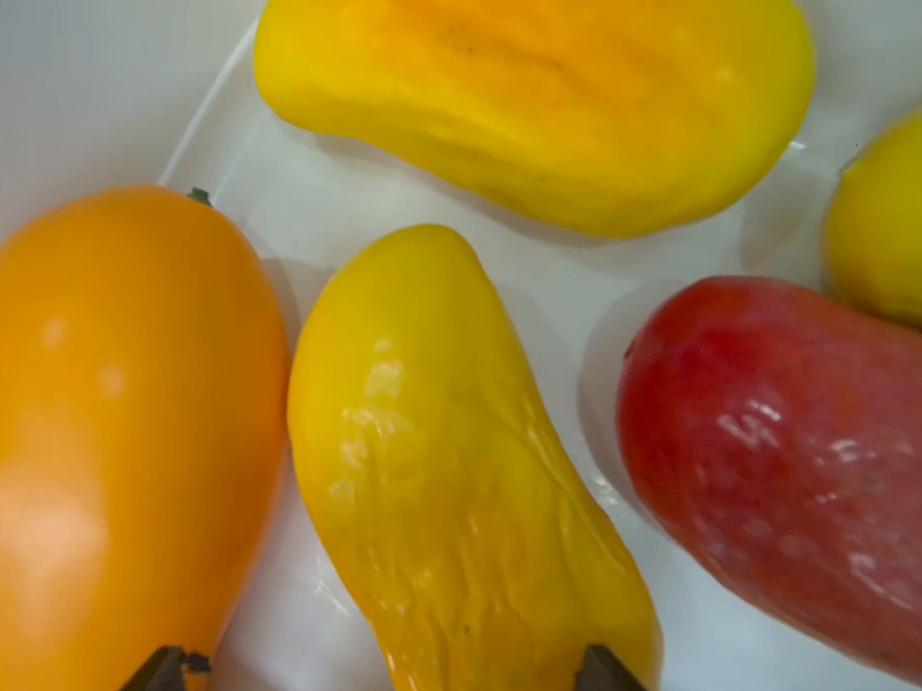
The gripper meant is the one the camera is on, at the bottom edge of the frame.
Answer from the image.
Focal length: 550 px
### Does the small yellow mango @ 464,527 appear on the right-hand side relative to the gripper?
Yes.

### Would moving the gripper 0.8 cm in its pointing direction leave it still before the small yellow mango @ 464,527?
Yes.

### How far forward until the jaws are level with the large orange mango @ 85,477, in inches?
About 1.0 in.

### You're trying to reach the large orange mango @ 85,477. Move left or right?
Left.

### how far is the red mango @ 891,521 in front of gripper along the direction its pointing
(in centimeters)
About 1.0 cm.

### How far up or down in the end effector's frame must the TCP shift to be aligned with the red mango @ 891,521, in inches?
0.9 in up.

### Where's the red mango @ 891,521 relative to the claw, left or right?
Right.

